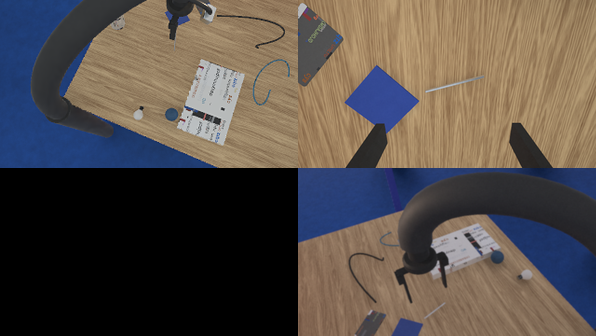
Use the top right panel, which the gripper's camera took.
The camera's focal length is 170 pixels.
Of pixel (399,32) and pixel (435,118), the lower depth value goes to pixel (399,32).
The distance of the card located at (313,43) from the tile located at (381,99) is about ten centimetres.
In camera coordinates, the card located at (313,43) has a depth of nineteen centimetres.
Measured from the camera, the tile located at (381,99) is twenty-two centimetres away.
The z-distance from the camera to pixel (439,138) is twenty-four centimetres.
